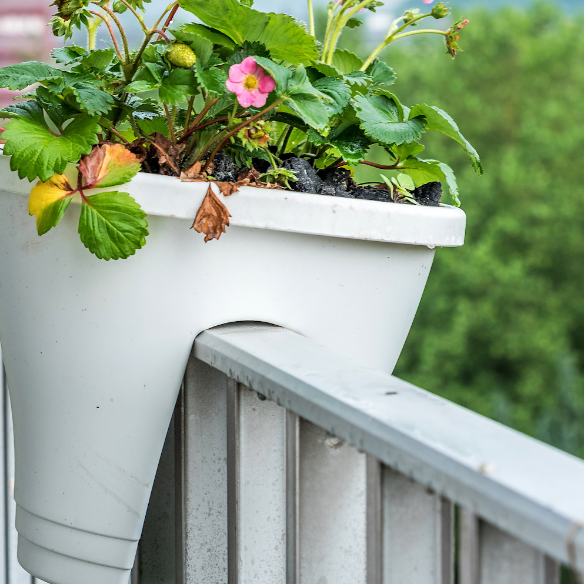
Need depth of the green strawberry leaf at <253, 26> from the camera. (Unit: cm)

Roughly 86.0cm.

